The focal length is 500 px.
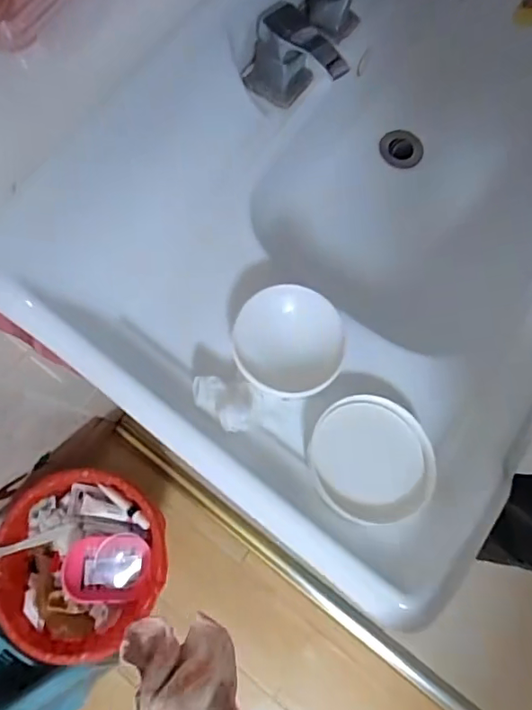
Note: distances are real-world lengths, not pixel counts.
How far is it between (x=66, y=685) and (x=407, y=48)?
1246 mm

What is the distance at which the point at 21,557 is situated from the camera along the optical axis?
2.965ft

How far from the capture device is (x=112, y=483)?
36.65 inches

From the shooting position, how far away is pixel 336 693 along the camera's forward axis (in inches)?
44.61

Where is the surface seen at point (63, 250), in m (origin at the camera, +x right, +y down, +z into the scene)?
(-0.198, -0.106, 0.463)

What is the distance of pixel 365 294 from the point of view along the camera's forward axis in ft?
2.184

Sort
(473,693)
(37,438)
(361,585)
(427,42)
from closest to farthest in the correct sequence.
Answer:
1. (361,585)
2. (427,42)
3. (37,438)
4. (473,693)

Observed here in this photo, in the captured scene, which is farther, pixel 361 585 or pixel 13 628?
pixel 13 628

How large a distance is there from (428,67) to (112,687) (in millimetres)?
1265

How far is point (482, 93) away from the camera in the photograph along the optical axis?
2.206ft

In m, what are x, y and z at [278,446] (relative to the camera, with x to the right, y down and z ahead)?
(0.008, 0.073, 0.456)

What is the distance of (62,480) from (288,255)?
0.587 meters

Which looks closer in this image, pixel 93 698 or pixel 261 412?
pixel 261 412

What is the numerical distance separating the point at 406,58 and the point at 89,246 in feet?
1.571

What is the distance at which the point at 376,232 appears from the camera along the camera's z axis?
70.3cm

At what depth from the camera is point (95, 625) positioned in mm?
898

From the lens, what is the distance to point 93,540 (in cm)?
94.4

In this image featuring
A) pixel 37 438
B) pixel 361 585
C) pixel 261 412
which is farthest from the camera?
pixel 37 438

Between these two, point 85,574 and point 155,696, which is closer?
point 155,696

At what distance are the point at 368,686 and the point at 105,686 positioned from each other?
54.0 cm

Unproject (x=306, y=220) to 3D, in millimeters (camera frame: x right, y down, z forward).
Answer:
(53, -194, 678)

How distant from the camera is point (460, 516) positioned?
1.419 ft

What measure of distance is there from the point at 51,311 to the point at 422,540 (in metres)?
0.360
